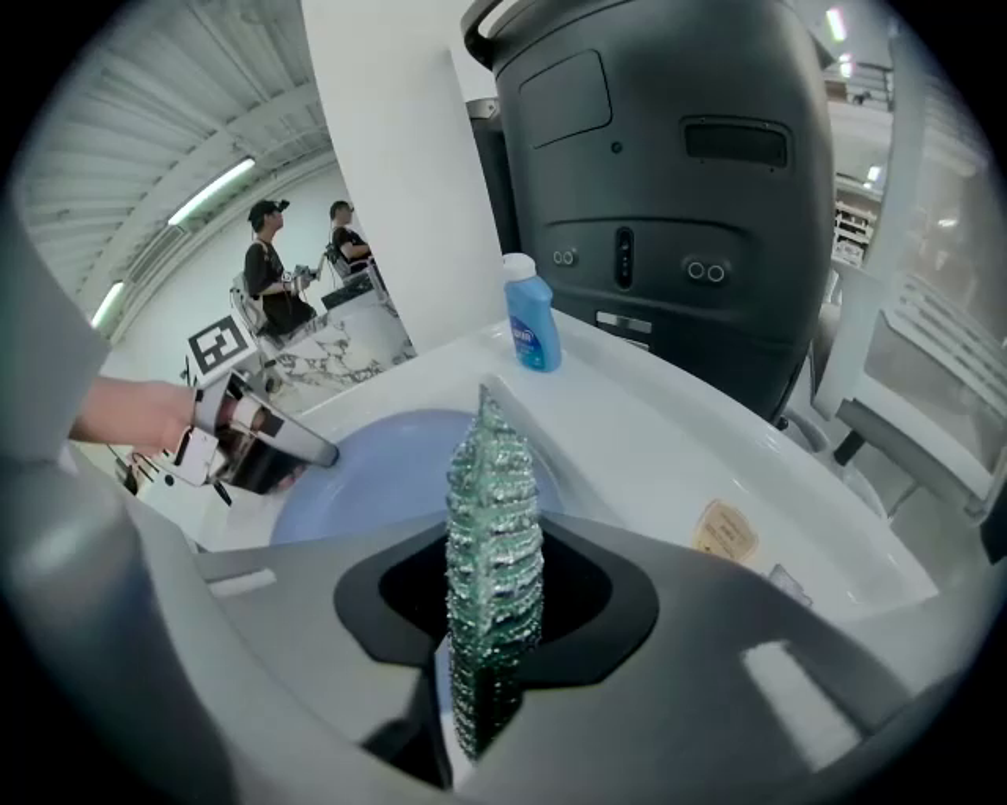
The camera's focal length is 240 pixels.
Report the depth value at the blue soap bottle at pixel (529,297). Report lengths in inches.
7.8 inches.
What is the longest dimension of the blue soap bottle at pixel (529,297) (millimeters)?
112 millimeters.
